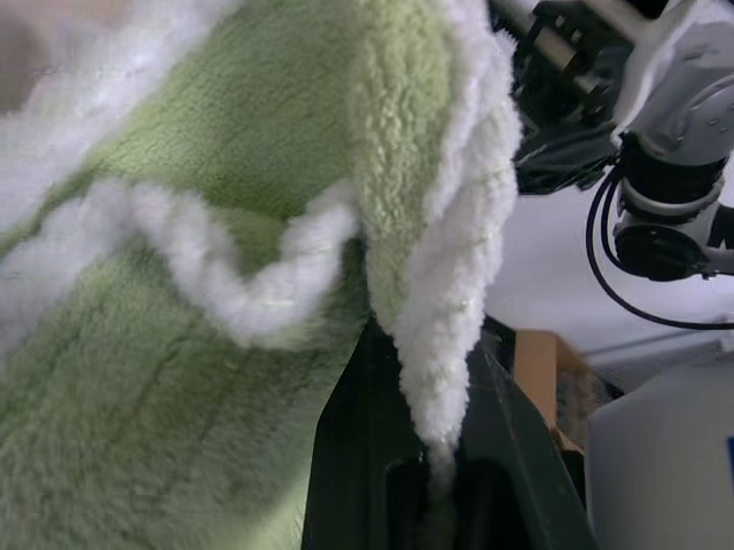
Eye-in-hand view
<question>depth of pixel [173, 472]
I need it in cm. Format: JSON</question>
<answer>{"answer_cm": 7.6}</answer>
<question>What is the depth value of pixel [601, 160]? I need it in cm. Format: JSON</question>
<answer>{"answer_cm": 16.7}</answer>
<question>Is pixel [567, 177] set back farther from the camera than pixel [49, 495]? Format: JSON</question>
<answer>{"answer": true}</answer>
